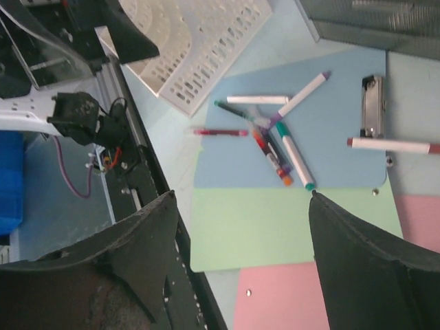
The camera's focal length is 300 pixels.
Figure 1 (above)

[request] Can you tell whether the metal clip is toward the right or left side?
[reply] Right.
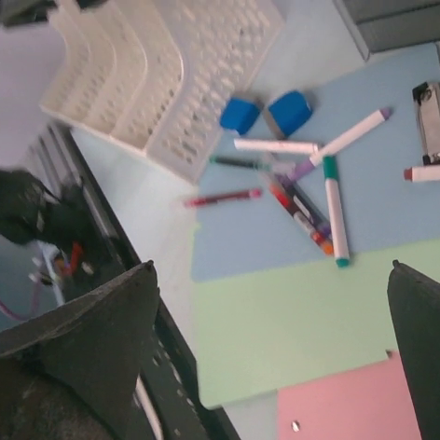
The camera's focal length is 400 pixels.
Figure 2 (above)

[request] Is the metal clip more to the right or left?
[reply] Right.
